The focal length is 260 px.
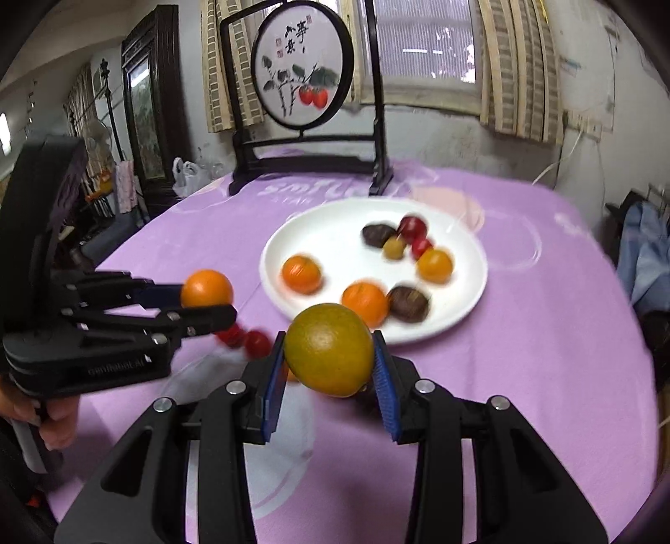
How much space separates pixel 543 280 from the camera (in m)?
0.24

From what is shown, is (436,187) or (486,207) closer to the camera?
(486,207)

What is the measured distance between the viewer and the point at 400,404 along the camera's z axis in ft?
0.22

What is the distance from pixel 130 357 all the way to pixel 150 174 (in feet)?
6.43

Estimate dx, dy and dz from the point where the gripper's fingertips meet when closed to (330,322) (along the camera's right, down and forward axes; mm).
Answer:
(-2, -17, -29)

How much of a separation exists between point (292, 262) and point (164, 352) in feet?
0.61

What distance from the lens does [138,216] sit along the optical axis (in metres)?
1.60

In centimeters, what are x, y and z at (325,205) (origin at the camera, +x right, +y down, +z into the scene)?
(-1.0, -10.2, 37.4)

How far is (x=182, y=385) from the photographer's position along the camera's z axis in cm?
20.1

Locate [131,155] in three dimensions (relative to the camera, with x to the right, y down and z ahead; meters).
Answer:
(-1.572, -0.924, 1.399)

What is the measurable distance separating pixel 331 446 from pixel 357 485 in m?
0.04

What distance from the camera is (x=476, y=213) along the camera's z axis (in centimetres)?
36.4

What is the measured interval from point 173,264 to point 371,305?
1.044 feet

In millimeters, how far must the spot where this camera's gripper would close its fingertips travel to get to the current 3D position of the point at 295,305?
130

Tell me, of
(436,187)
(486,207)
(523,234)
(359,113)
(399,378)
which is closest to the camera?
(399,378)

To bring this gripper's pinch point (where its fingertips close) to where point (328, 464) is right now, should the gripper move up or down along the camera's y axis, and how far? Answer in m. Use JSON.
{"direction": "down", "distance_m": 0.099}

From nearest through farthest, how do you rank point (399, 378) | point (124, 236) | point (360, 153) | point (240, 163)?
point (399, 378) → point (240, 163) → point (360, 153) → point (124, 236)

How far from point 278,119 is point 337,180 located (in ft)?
0.68

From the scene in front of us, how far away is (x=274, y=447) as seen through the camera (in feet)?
0.52

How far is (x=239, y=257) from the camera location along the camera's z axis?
0.35 metres

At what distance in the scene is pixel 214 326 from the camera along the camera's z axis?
0.471ft

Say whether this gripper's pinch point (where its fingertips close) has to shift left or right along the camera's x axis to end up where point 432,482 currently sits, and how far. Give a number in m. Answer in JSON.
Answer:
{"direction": "right", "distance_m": 0.021}

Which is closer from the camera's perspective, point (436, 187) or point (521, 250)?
point (521, 250)

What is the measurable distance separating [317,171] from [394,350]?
43.2cm

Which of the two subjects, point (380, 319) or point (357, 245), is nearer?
point (380, 319)

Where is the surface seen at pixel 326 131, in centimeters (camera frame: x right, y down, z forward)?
(-2.6, -65.7, 106.4)

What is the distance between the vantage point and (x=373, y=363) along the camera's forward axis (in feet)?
0.33
